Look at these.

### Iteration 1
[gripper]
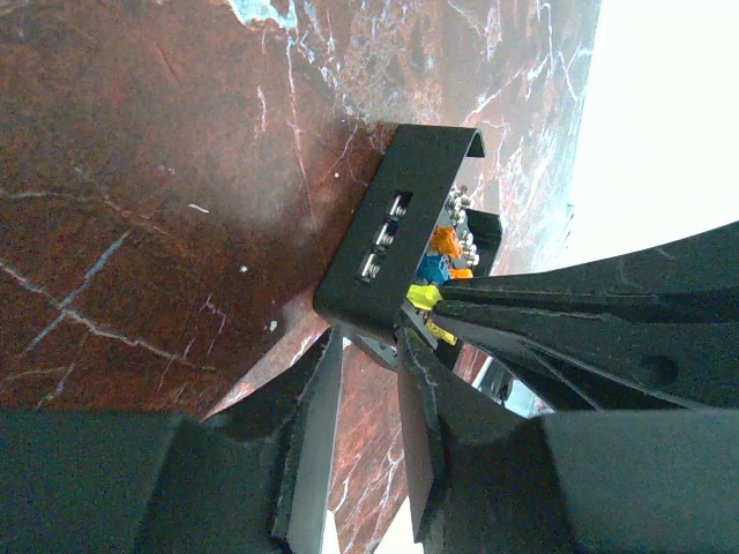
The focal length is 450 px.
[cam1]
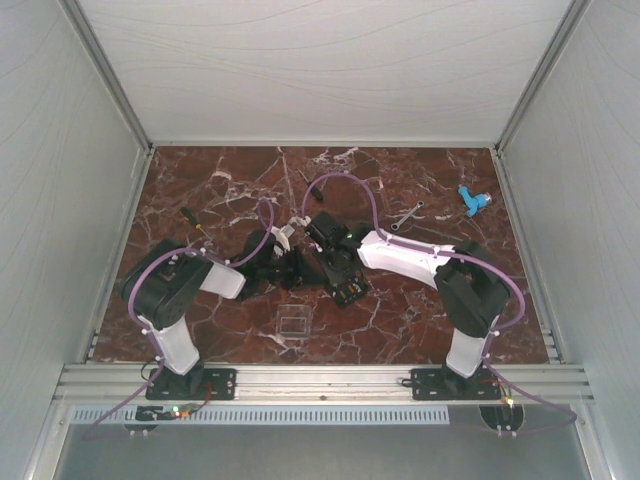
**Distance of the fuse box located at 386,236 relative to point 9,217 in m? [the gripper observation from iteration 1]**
0.107 metres.


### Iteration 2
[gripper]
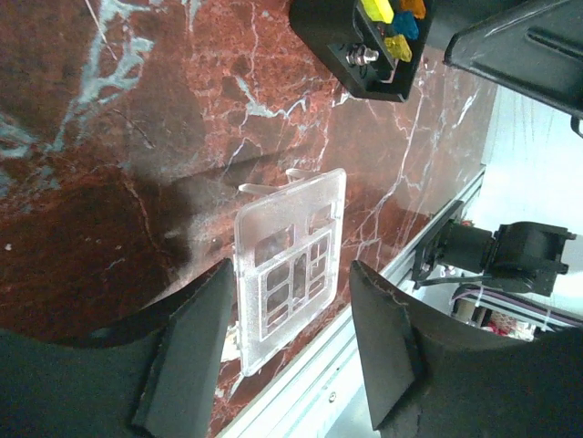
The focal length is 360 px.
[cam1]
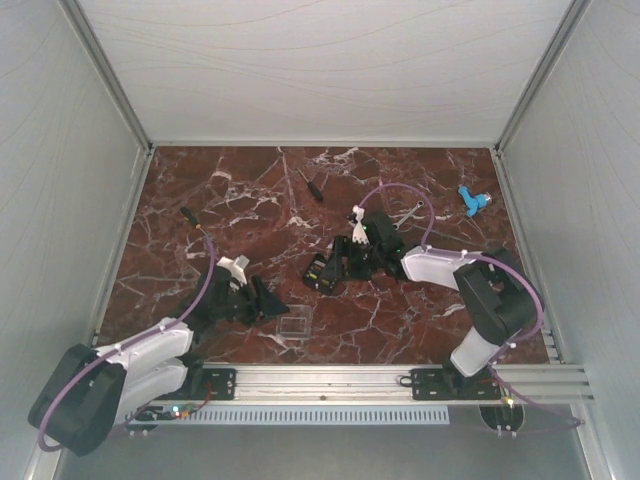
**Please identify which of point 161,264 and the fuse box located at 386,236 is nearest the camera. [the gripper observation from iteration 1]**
Point 161,264.

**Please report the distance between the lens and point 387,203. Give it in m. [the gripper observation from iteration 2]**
0.320 metres.

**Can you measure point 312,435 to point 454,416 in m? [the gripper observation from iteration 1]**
0.028 metres.

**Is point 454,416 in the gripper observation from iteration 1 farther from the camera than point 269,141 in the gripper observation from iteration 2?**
No.

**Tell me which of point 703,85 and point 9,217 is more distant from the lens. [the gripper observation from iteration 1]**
Point 703,85.

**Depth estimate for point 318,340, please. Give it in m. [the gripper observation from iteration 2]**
0.274 metres.

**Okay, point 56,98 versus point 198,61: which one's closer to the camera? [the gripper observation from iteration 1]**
Point 56,98.

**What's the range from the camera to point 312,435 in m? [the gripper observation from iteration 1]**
0.086 metres.

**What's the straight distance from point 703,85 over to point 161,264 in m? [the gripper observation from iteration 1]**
0.656 metres.

